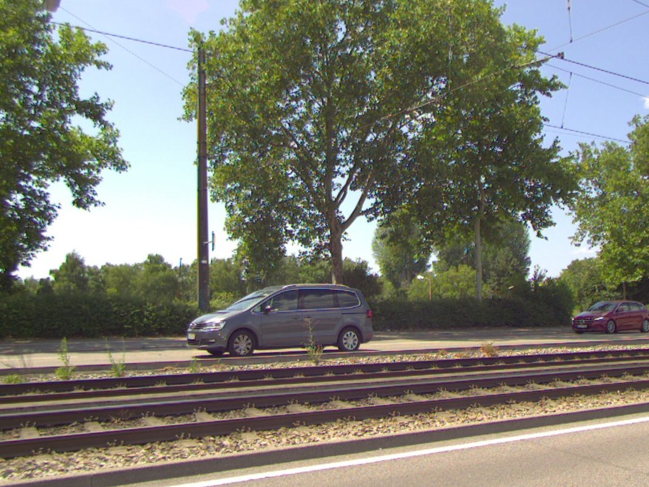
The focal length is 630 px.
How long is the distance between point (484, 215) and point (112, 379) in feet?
95.7

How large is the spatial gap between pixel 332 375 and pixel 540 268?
29.3 meters

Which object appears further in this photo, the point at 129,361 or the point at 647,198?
the point at 647,198

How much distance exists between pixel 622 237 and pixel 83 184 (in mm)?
32920

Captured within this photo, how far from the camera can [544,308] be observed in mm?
35878

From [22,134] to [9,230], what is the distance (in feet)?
10.5

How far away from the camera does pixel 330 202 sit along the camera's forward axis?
28571 millimetres

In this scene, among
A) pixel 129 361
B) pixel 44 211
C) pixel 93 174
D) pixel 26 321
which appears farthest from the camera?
pixel 93 174

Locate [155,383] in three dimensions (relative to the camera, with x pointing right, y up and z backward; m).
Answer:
(-2.53, -2.02, -9.35)

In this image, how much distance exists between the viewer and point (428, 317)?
31.0 m

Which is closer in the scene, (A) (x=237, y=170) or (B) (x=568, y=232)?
(A) (x=237, y=170)

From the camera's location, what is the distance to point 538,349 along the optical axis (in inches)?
607

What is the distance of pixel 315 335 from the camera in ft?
50.4

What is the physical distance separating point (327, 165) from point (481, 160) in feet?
32.4

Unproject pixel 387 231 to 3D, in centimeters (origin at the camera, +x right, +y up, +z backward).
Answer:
(335, 60, -3314)

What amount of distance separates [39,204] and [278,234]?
1105cm

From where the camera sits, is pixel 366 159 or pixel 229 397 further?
pixel 366 159

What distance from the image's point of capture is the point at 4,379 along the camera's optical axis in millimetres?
9767

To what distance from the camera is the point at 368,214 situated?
109 feet

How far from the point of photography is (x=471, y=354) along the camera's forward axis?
14.3m

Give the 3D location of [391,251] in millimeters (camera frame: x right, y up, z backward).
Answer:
(3617, -438, -33649)

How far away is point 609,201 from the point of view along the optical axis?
165 ft

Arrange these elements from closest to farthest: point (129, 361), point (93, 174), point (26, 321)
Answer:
1. point (129, 361)
2. point (26, 321)
3. point (93, 174)
